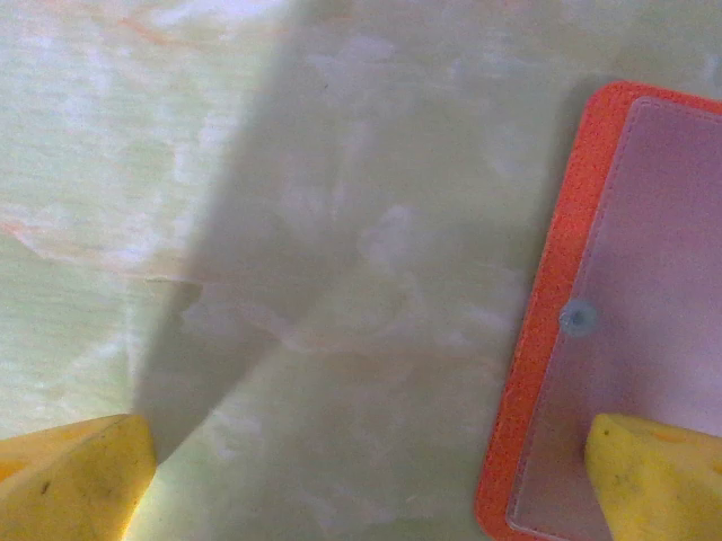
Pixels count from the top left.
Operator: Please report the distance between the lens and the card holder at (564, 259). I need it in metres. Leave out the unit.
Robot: 0.095
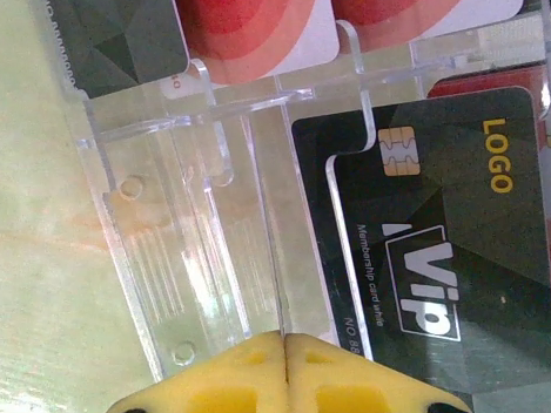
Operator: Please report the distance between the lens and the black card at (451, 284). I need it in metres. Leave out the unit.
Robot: 0.104
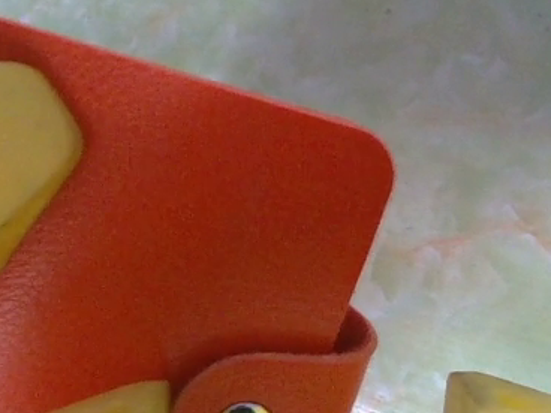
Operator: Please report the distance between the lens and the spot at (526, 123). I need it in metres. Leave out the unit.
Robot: 0.197
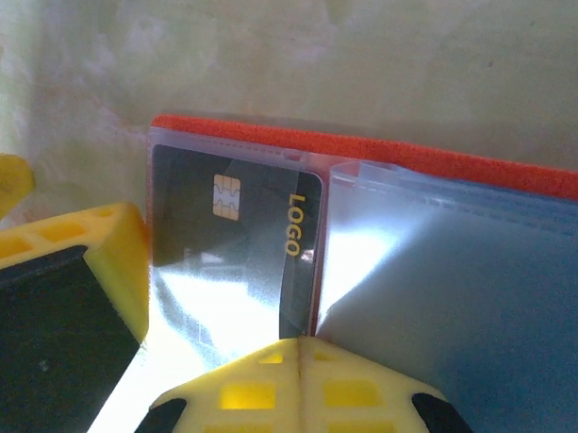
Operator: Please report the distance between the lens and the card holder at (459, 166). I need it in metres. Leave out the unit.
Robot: 0.068
